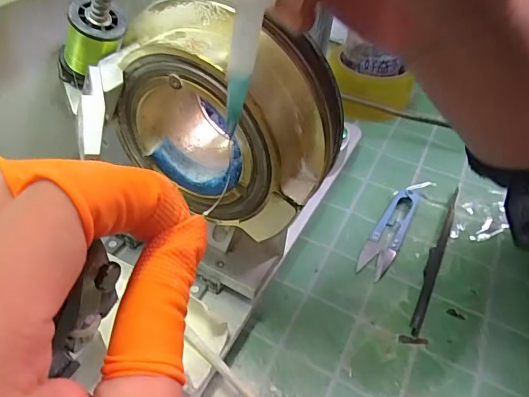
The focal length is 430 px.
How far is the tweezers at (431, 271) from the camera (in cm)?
33.9
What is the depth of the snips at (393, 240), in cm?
35.7
